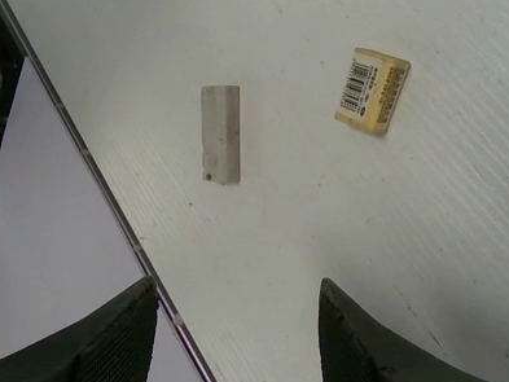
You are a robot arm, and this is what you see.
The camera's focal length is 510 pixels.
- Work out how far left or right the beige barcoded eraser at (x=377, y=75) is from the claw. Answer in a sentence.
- With respect to the gripper tips, the lateral displacement of the beige barcoded eraser at (x=377, y=75) is 5.6 centimeters right.
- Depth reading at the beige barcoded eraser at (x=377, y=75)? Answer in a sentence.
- From the lens, the beige barcoded eraser at (x=377, y=75) is about 21.4 centimeters away.
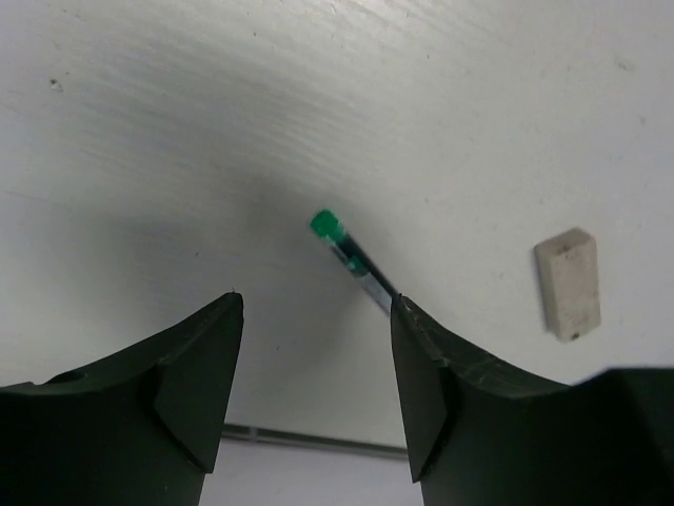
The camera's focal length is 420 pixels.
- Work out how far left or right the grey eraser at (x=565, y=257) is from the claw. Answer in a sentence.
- With respect to the gripper tips, the lateral displacement of the grey eraser at (x=565, y=257) is 10.3 centimeters right.
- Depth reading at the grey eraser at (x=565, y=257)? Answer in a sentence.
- From the lens, the grey eraser at (x=565, y=257) is about 17.1 centimeters away.
